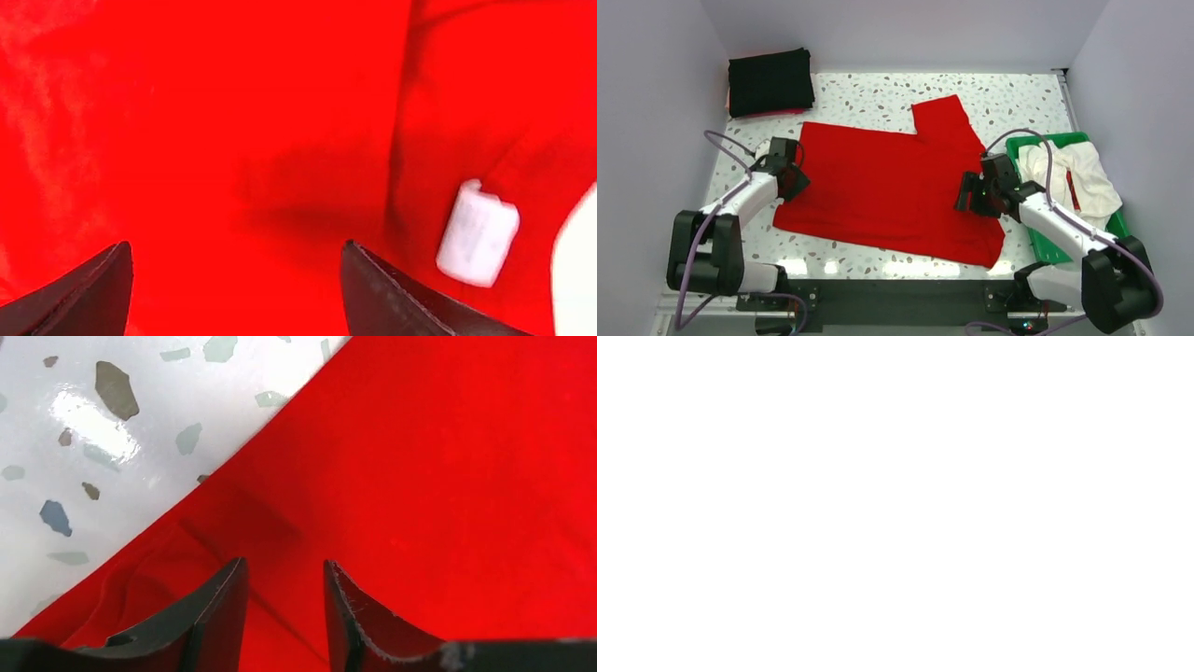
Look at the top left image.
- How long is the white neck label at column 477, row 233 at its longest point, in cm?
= 2.7
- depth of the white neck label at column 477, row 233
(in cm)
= 14.5
